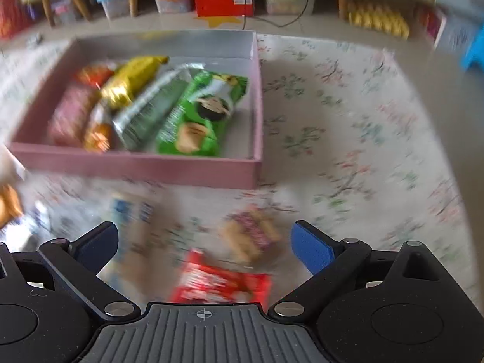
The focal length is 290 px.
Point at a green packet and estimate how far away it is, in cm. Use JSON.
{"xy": [195, 127], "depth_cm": 25.3}
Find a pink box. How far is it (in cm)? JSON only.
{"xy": [229, 52], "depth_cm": 36.0}
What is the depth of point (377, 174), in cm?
25.3
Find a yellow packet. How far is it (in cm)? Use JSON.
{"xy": [138, 71], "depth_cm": 30.8}
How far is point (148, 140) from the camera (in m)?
0.287
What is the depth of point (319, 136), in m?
0.286
